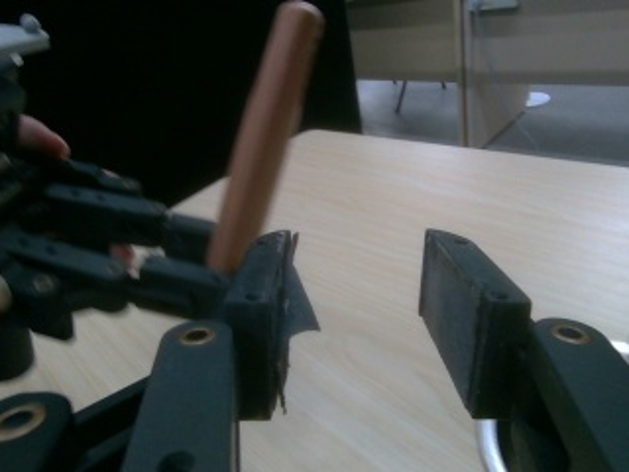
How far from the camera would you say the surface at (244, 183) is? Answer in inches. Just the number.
6

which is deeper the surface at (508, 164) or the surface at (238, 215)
surface at (508, 164)

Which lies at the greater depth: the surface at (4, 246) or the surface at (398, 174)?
surface at (398, 174)

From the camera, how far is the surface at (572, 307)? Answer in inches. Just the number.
12

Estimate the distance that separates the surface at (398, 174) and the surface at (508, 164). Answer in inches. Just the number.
5

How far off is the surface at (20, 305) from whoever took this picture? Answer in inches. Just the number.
6

